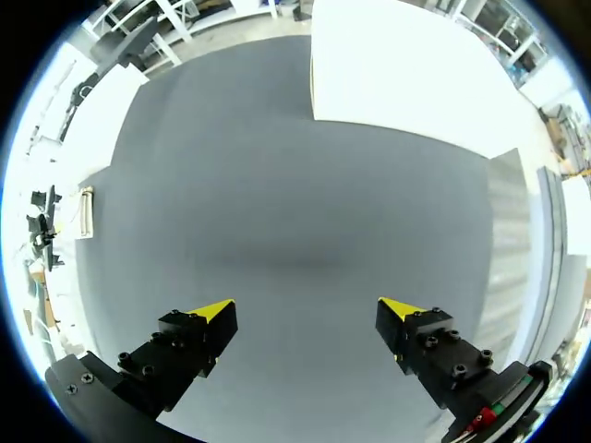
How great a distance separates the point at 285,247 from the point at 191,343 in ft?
0.68

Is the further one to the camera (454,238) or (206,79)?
(206,79)

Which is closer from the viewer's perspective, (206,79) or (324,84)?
(324,84)

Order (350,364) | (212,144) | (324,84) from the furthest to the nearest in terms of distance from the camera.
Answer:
(212,144)
(350,364)
(324,84)

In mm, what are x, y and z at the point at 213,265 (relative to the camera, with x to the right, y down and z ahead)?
(-140, 56, 271)

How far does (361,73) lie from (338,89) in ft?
0.14

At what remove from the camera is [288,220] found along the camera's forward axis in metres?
0.27

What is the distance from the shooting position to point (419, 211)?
0.26 m

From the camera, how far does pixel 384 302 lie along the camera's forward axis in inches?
3.93

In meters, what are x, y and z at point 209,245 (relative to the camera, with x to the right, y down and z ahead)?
(-0.148, 0.026, 0.274)

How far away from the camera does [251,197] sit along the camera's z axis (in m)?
0.27

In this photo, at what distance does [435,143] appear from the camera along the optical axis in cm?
26.2

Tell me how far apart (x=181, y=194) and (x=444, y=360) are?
37.0cm

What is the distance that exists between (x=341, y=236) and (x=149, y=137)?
1.507 ft

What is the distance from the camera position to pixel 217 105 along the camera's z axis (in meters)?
0.29

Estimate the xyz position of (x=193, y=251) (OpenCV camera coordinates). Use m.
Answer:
(-0.179, 0.036, 0.275)

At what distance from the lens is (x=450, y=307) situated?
243 millimetres

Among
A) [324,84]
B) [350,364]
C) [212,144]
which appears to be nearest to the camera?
[324,84]

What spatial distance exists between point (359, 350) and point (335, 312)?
7.9 cm

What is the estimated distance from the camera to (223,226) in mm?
274

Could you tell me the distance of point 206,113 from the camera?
0.956ft

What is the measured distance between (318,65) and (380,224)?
0.22m

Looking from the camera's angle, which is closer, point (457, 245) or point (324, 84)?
point (324, 84)
